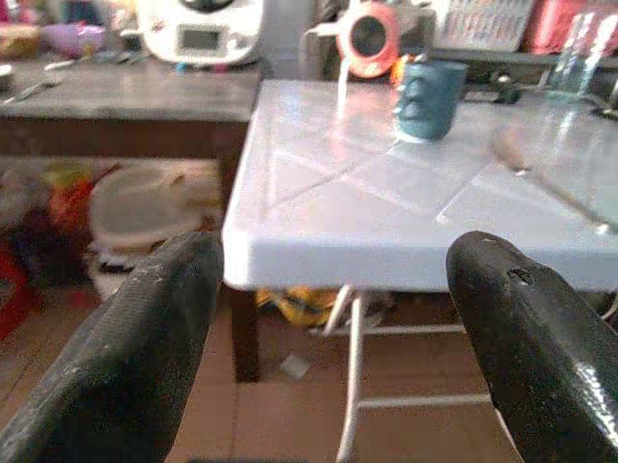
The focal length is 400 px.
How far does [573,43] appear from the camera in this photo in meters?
0.795

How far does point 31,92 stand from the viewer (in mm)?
640

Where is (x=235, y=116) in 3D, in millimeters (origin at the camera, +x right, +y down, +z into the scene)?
(-120, -180, 612)

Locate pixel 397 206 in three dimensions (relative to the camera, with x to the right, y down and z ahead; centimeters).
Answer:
(7.1, -2.0, 32.2)

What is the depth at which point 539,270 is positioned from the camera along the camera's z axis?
2.95 inches

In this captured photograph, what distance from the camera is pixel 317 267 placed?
0.271 meters

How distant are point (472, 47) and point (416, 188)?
27.65 inches

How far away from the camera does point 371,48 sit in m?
0.840

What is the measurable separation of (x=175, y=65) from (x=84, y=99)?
38.0 cm

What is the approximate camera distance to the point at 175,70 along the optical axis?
34.99 inches

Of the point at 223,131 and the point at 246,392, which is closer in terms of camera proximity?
the point at 223,131

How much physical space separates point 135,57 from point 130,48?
0.085 m

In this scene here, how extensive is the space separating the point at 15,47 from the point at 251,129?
78.0cm

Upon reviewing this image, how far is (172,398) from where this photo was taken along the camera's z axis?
6.9 centimetres

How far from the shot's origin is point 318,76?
104.5 centimetres

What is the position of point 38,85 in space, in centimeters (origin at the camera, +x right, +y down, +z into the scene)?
(-48.4, -25.8, 68.7)

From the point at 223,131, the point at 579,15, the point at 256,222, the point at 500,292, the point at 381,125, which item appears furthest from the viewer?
the point at 579,15

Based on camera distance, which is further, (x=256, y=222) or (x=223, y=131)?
(x=223, y=131)

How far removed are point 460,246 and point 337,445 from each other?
89.6cm

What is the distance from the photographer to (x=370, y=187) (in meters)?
0.356

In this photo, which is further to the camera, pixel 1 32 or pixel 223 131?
pixel 1 32

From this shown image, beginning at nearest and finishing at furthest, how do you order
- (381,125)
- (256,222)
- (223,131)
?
(256,222) < (381,125) < (223,131)

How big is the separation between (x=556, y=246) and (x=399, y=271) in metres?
0.115
